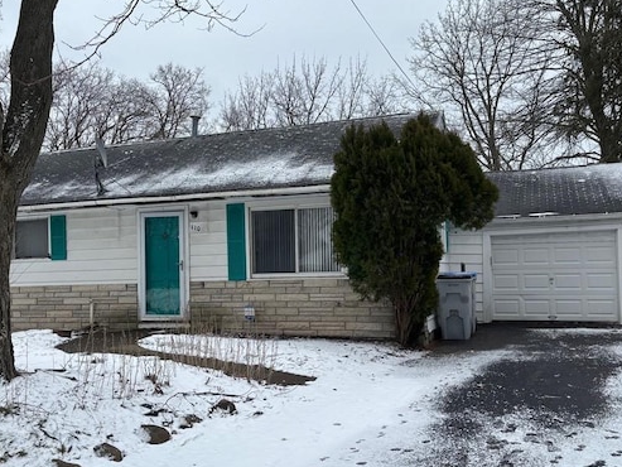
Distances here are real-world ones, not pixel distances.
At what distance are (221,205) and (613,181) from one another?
8.81 m

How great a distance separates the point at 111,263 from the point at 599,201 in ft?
31.8

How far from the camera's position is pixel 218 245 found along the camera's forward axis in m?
10.9

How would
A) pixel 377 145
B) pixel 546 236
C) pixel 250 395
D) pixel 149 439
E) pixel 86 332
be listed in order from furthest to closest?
pixel 546 236, pixel 86 332, pixel 377 145, pixel 250 395, pixel 149 439

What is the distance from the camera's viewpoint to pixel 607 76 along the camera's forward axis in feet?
64.6

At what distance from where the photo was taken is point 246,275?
10653mm

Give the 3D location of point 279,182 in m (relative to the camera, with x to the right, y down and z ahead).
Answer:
(-0.53, -0.84, 10.34)

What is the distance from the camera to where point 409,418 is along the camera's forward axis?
5.50m

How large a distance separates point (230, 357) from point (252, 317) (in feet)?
10.2

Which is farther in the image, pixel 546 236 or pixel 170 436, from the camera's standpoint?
pixel 546 236

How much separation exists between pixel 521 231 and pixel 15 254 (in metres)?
10.2

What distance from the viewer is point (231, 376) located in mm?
6660

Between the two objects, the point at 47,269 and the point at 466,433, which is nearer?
the point at 466,433

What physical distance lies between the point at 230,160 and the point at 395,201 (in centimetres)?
446

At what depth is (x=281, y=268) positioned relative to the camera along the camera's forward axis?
10607mm

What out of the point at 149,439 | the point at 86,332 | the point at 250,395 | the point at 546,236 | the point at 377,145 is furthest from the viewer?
the point at 546,236

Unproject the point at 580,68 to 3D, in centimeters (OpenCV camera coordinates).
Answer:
(867, -529, 2090)

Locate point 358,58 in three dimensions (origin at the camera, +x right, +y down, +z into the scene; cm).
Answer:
(208, -768, 2798)

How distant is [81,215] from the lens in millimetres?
11540

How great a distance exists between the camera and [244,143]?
12.9 metres

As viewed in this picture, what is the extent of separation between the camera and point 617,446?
4638 millimetres

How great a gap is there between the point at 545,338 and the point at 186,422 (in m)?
7.22
